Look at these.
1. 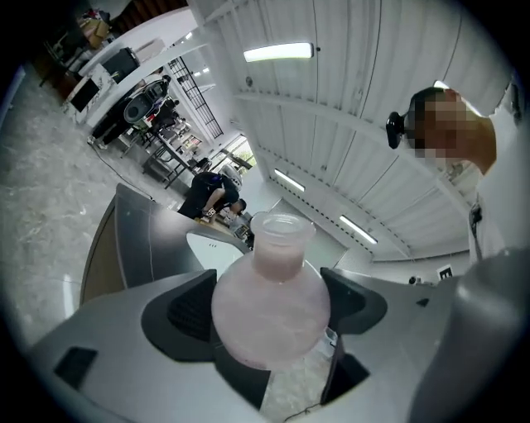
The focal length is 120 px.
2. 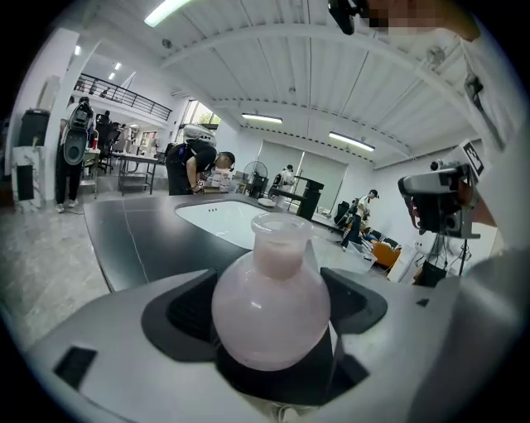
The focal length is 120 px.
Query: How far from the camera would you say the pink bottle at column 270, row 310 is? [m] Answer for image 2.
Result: 0.08
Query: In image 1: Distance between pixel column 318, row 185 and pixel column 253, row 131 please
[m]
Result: 2.51
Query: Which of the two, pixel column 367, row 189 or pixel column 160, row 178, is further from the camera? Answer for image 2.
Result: pixel column 367, row 189
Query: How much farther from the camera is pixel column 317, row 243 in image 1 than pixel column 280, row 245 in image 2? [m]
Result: 4.44
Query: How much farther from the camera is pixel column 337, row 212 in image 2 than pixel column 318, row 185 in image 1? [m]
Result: 0.92
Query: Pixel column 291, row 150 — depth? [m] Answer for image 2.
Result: 4.49
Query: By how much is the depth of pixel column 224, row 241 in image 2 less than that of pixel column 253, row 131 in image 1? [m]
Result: 3.19
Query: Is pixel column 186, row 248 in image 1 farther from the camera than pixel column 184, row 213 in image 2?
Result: No.
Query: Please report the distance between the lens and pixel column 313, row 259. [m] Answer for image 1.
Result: 4.36
